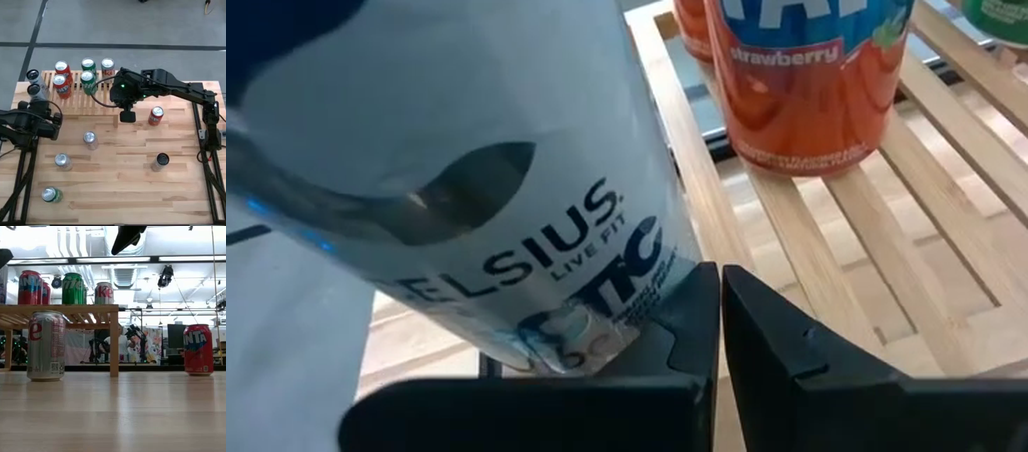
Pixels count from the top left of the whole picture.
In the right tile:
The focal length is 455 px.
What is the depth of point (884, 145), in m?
0.18
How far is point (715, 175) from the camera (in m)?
0.19
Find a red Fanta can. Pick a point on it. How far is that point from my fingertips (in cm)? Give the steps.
Where the fingertips would meet: pixel (719, 282), depth ~ 11.0 cm
Red Fanta can: pixel (807, 51), depth ~ 12.7 cm
Ahead = object depth - fingertip depth = 12.7 - 11.0 = 1.7 cm
Right of the fingertips ~ 2.6 cm
Down from the fingertips ~ -6.2 cm
Straight-line distance = sqrt(ahead**2 + right**2 + down**2) = sqrt(1.7**2 + 2.6**2 + (-6.2)**2) = 6.9 cm
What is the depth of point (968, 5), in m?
0.20
